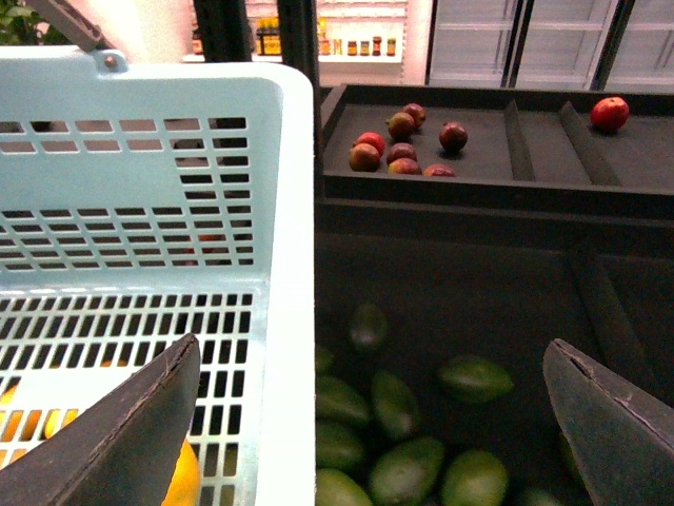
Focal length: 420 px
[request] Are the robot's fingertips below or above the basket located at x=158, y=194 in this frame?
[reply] Below
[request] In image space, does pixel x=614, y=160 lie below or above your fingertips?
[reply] Above
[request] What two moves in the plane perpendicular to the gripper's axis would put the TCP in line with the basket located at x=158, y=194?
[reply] Left: 13.9 cm, then down: 4.2 cm
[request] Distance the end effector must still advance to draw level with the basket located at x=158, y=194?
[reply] ~21.0 cm
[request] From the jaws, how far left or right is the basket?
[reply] Left: 13.9 cm
